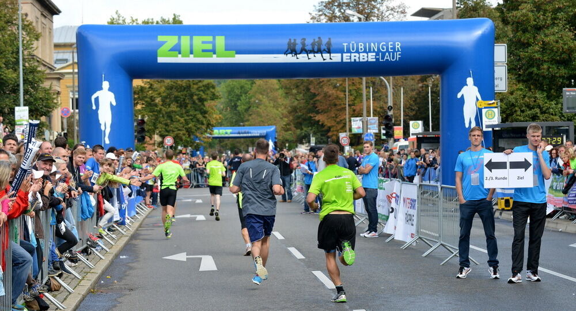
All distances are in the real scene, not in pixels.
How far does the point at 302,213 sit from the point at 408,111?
176 feet

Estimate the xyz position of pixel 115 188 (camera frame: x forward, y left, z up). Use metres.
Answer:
(15.12, 3.29, -0.62)

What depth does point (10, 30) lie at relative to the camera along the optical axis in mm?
45219

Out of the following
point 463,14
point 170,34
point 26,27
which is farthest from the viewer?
point 463,14

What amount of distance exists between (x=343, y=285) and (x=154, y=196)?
1888 cm

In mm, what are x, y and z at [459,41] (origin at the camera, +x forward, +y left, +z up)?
(20625, -4474, 2960)

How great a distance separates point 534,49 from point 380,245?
22.7 meters

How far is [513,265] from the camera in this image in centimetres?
948

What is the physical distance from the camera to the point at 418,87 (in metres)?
78.3

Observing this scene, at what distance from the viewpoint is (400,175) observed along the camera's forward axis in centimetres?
3241

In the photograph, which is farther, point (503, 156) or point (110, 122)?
point (110, 122)

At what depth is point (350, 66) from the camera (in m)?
20.6

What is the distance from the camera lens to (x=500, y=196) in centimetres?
1994

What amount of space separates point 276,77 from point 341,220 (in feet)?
42.1

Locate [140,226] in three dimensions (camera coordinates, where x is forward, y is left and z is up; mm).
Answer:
(19062, 3539, -1711)

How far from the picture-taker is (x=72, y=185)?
1070 centimetres

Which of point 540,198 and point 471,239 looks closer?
point 540,198

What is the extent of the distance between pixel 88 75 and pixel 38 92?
92.0ft

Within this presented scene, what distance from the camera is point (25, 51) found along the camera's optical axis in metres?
45.6

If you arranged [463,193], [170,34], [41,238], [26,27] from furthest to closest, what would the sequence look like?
1. [26,27]
2. [170,34]
3. [463,193]
4. [41,238]

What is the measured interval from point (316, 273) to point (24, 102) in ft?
129

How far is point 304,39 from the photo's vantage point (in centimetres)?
2041

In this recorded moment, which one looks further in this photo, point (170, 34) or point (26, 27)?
point (26, 27)
